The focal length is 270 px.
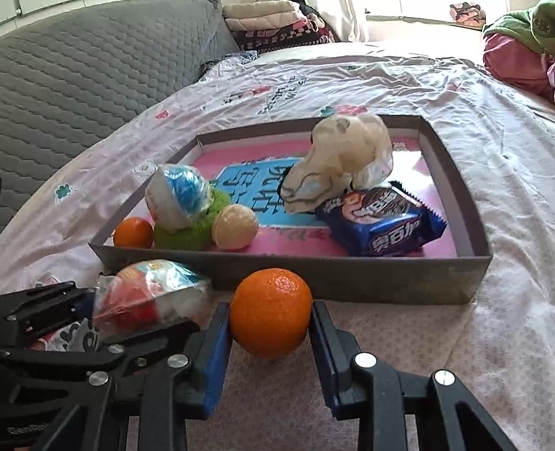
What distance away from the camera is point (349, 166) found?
0.160m

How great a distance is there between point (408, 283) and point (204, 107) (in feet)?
1.819

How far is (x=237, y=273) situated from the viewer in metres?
0.157

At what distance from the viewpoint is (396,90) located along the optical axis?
0.439 meters

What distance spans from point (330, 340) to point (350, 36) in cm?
261.9

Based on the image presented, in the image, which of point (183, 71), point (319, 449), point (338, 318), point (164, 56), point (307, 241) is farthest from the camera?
point (183, 71)

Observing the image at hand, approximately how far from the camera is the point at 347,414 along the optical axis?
0.206 feet

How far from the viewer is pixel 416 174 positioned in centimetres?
22.2

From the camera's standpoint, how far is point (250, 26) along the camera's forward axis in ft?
4.809

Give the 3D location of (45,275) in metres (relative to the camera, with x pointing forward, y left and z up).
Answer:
(0.221, 0.269, -0.053)

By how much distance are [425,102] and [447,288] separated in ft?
1.281

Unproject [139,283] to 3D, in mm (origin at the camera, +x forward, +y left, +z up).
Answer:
(125, 72, -29)

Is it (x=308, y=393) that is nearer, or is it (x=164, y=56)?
(x=308, y=393)

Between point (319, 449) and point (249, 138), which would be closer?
point (319, 449)

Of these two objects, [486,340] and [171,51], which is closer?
[486,340]

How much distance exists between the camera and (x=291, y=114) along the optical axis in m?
0.417

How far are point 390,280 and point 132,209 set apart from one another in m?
0.253

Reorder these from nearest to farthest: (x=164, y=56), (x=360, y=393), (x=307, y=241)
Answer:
(x=360, y=393)
(x=307, y=241)
(x=164, y=56)

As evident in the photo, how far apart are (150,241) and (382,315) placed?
0.598 feet

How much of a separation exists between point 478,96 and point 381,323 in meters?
0.508

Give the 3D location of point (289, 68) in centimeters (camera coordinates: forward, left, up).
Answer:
(70.8, -3.8, 47.0)

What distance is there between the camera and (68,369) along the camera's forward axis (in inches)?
2.92

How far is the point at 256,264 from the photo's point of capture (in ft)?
0.480
